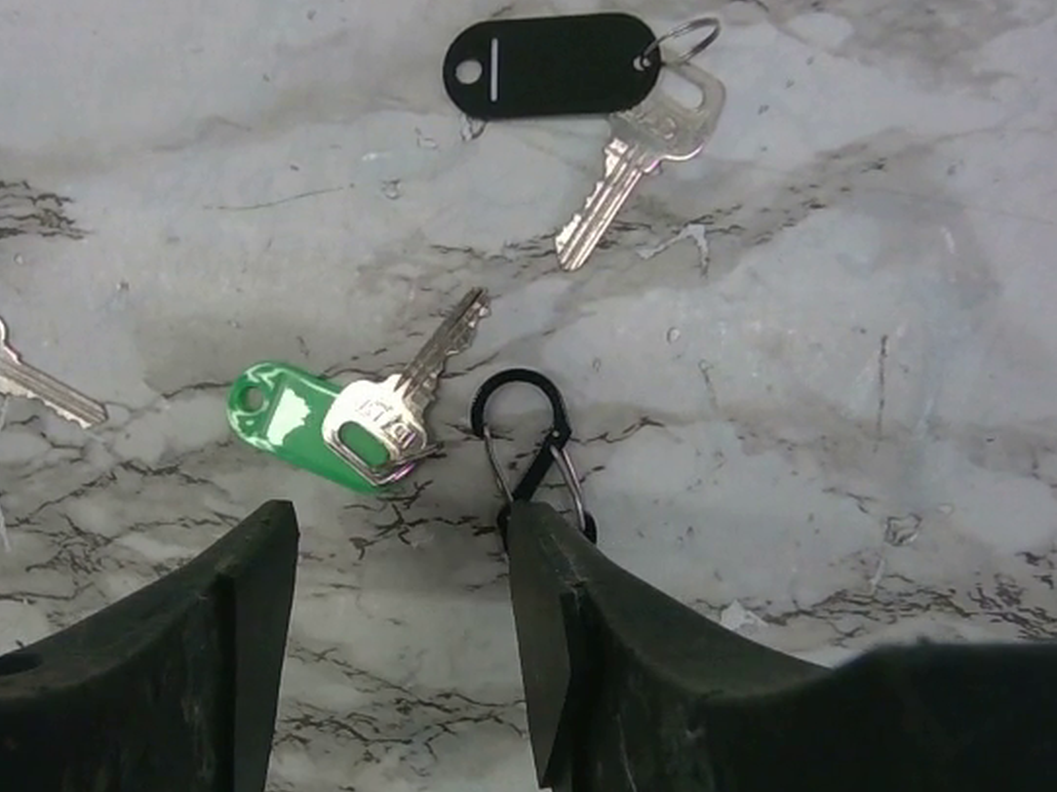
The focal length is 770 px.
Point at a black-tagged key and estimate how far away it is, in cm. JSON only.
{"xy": [578, 65], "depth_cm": 17.3}
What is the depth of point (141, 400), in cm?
19.7
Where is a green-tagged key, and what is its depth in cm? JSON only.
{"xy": [279, 402], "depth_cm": 19.0}
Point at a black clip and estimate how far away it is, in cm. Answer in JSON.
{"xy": [552, 451], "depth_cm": 18.0}
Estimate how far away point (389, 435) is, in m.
0.19
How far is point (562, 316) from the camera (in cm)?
18.2
